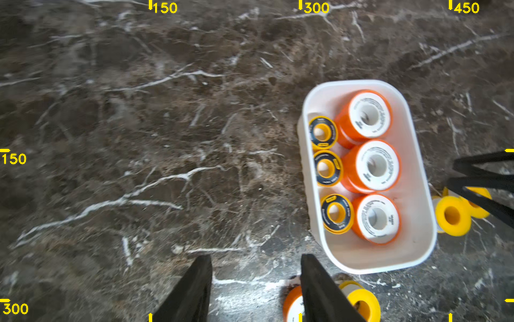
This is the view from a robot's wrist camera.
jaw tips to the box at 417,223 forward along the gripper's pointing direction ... 129 mm
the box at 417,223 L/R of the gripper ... right
